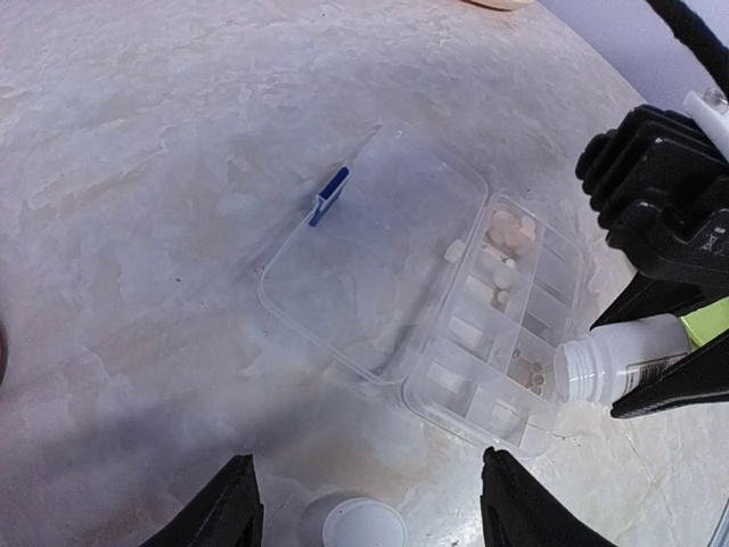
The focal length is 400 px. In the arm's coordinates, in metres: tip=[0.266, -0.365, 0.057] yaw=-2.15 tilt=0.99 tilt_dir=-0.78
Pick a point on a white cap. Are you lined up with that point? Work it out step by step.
White cap: at (360, 523)
Spot straight below the gripper: (331, 474)
Error right in the image ≈ 0.010 m
Error up in the image ≈ -0.020 m
Image right, in the arm's axes = (cos(yaw), sin(yaw)) = (cos(-2.15), sin(-2.15)) = (-0.547, -0.837)
Image up, in the arm's axes = (-sin(yaw), cos(yaw)) = (0.837, -0.547)
Move = error right * image right + error up * image up = 0.010 * (-0.547, -0.837) + (-0.020) * (0.837, -0.547) = (-0.022, 0.003) m
Target = tip + move = (0.266, -0.365) + (-0.022, 0.003) = (0.244, -0.362) m
Distance to move = sqrt((-0.022)^2 + 0.003^2) = 0.022 m
Lined up (within 0.02 m)? 0.022 >= 0.02, so no
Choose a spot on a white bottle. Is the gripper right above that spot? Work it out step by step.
White bottle: at (604, 365)
Spot straight below the gripper: (331, 474)
Error right in the image ≈ 0.094 m
Error up in the image ≈ 0.032 m
Image right, in the arm's axes = (cos(yaw), sin(yaw)) = (cos(-2.15), sin(-2.15)) = (-0.547, -0.837)
Image up, in the arm's axes = (-sin(yaw), cos(yaw)) = (0.837, -0.547)
Move = error right * image right + error up * image up = 0.094 * (-0.547, -0.837) + 0.032 * (0.837, -0.547) = (-0.025, -0.096) m
Target = tip + move = (0.266, -0.365) + (-0.025, -0.096) = (0.241, -0.461) m
Distance to move = sqrt((-0.025)^2 + (-0.096)^2) = 0.099 m
Lined up (within 0.02 m)? 0.099 >= 0.02, so no
